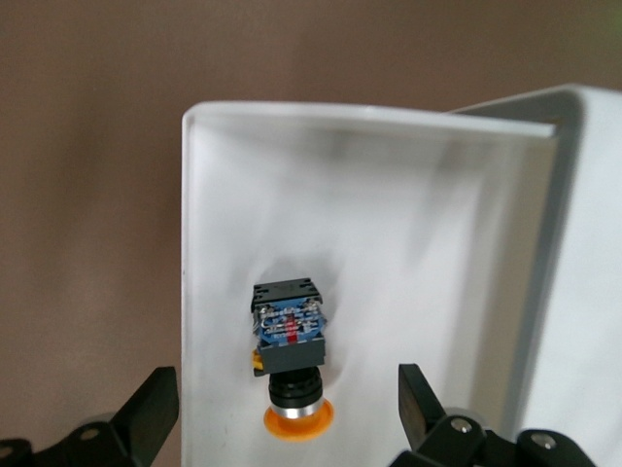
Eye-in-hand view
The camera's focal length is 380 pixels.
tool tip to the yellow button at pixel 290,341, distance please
2.1 centimetres
